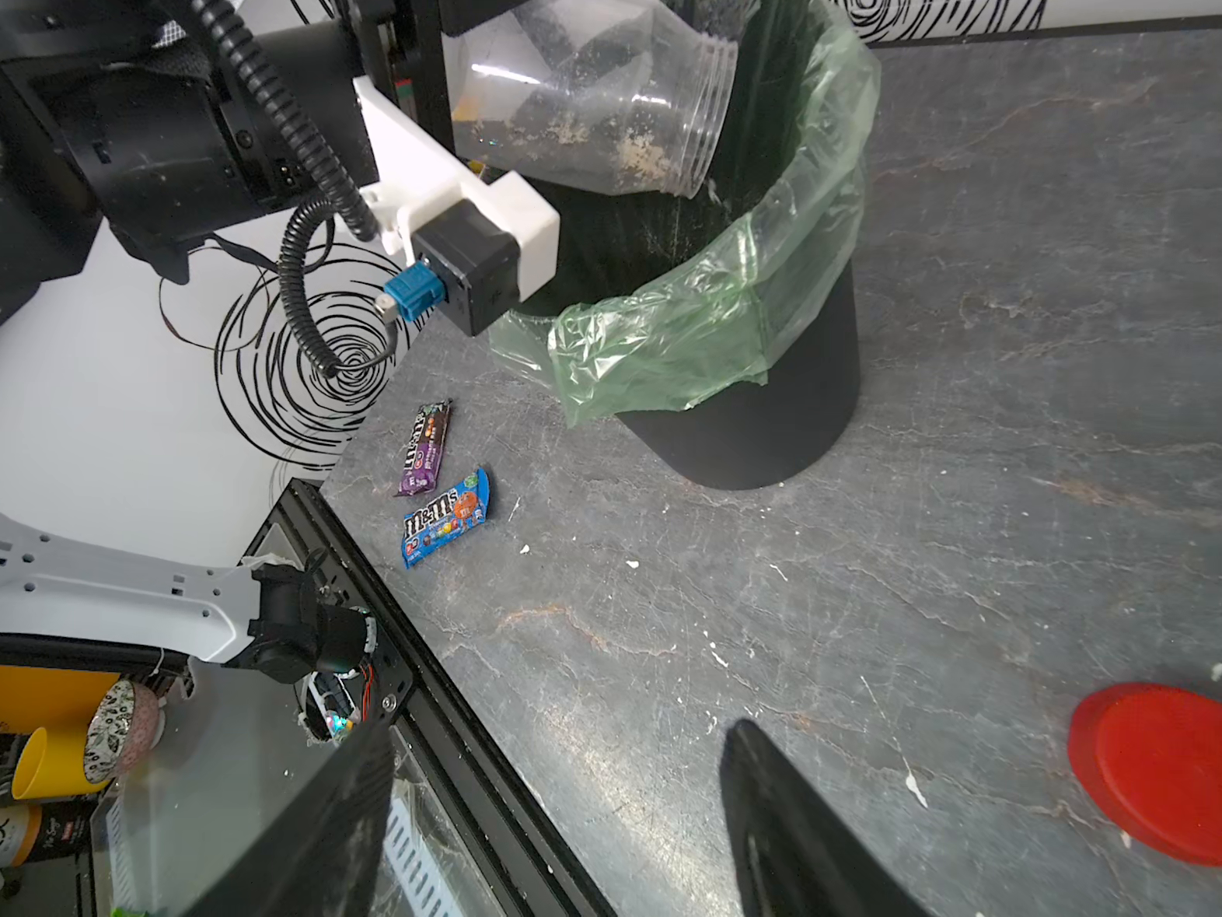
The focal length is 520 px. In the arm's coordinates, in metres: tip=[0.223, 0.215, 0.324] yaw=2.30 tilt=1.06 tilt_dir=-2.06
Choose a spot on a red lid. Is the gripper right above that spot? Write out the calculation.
Red lid: pixel (1170, 733)
Going straight down, the gripper lands at: (820, 751)
Offset right in the picture ≈ 0.154 m
Offset up in the picture ≈ 0.007 m
Picture right, in the arm's axes = (cos(yaw), sin(yaw)) = (cos(2.30), sin(2.30)) = (-0.666, 0.746)
Picture up, in the arm's axes = (-sin(yaw), cos(yaw)) = (-0.746, -0.666)
Move = offset right * picture right + offset up * picture up = 0.154 * (-0.666, 0.746) + 0.007 * (-0.746, -0.666) = (-0.108, 0.110) m
Goal = tip + move = (0.223, 0.215) + (-0.108, 0.110) = (0.115, 0.325) m
Distance to move = sqrt((-0.108)^2 + 0.110^2) = 0.154 m
Lined up (within 0.02 m)? 0.154 >= 0.02, so no
